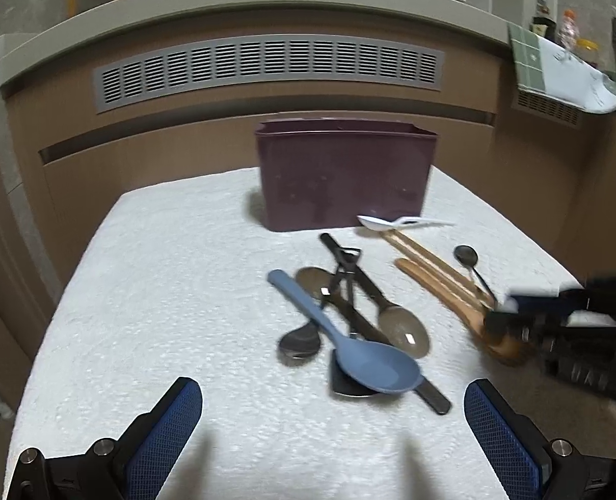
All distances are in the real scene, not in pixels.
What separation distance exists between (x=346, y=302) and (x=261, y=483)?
144 millimetres

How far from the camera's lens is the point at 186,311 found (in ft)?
0.757

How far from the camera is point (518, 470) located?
0.175 ft

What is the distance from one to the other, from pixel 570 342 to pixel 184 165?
1.754 ft

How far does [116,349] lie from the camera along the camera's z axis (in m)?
0.195

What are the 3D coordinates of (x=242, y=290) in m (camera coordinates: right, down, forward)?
(-0.053, 0.032, 0.250)

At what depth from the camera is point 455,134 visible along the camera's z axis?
538 millimetres

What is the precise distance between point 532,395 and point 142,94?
1.937 ft

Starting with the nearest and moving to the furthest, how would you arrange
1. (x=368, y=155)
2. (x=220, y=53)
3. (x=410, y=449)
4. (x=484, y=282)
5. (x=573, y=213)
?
(x=410, y=449) < (x=484, y=282) < (x=368, y=155) < (x=220, y=53) < (x=573, y=213)

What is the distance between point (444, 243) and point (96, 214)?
22.14 inches

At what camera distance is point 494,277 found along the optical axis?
260mm

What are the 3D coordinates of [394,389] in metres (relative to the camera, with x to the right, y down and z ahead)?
(0.046, 0.074, 0.151)

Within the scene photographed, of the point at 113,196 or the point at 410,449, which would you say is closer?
the point at 410,449

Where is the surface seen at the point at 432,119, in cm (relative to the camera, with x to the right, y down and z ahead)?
(22.5, -25.0, 51.6)

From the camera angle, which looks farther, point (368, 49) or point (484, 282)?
point (368, 49)

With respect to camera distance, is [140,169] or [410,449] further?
[140,169]

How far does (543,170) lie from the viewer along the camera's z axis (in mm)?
615

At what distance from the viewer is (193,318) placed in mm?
223

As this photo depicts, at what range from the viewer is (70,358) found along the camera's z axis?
0.600 feet

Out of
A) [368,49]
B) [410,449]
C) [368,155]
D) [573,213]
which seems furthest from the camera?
[573,213]

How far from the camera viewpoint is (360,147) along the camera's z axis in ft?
0.947

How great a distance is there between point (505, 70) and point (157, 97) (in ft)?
2.117

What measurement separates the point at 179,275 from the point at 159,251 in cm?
5.6
